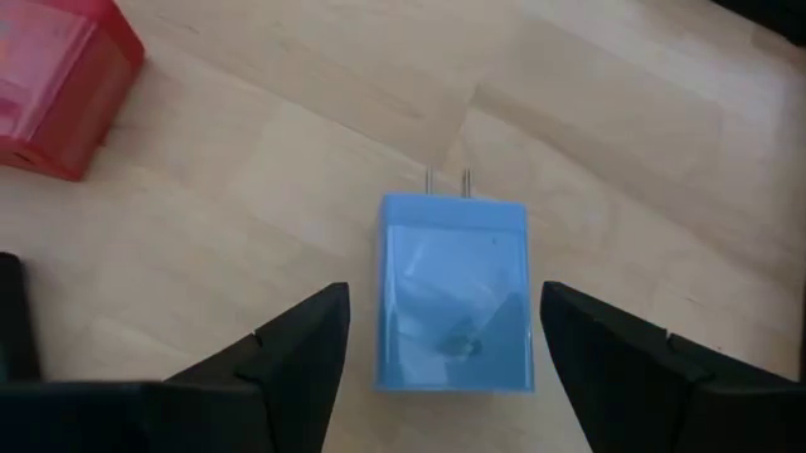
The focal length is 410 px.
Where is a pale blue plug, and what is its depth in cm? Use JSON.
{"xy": [454, 292], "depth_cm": 11.6}
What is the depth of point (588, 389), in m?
0.083
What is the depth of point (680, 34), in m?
0.196
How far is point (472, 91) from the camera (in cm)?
16.8
